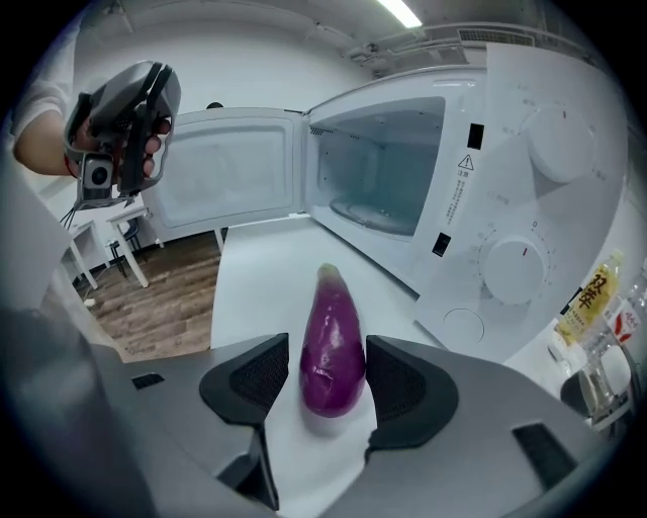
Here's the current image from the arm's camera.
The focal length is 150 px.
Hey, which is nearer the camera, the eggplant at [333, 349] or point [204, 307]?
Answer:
The eggplant at [333, 349]
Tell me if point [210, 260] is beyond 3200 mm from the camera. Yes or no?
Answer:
No
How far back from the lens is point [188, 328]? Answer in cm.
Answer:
Approx. 84.1 cm
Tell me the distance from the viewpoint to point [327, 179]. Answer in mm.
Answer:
Approx. 383 mm
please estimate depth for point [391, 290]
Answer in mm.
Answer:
Approx. 203 mm
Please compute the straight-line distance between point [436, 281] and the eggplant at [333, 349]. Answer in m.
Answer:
Approx. 0.130 m
